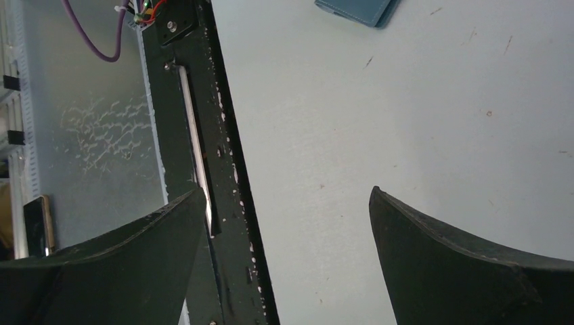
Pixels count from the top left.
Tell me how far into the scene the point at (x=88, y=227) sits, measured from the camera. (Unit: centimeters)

48 cm

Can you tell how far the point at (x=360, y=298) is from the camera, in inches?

11 in

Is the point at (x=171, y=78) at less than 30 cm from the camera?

No

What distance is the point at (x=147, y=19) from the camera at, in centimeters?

43 cm

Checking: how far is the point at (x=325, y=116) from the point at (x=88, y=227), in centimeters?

44 cm

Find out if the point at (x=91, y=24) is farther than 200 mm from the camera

Yes

